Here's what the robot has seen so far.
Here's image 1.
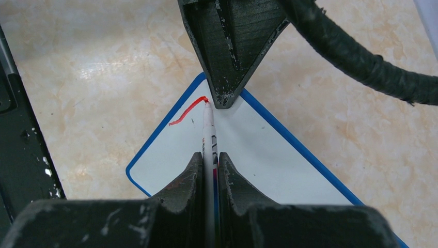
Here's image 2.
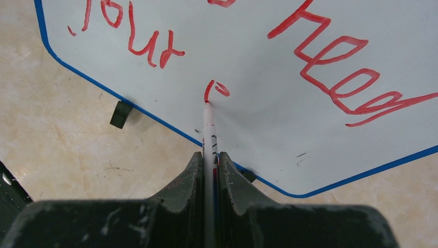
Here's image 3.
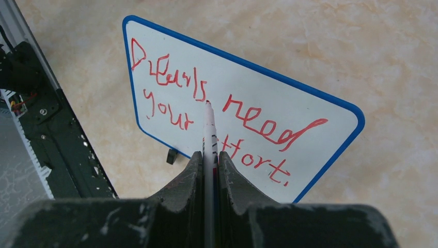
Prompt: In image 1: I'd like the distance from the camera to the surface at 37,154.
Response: 12.0in.

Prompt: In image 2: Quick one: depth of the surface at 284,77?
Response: 5.9in.

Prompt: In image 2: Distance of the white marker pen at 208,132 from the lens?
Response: 6.1in.

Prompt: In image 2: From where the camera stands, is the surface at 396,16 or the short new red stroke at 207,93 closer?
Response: The surface at 396,16.

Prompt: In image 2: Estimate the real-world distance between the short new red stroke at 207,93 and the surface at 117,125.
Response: 4.1in.

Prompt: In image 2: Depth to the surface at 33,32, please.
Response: 8.9in.

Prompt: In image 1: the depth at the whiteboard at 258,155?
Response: 8.1in.

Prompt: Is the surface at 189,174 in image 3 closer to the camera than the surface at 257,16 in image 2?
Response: Yes.

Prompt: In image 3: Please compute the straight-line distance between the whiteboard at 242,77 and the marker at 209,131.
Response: 4.2in.

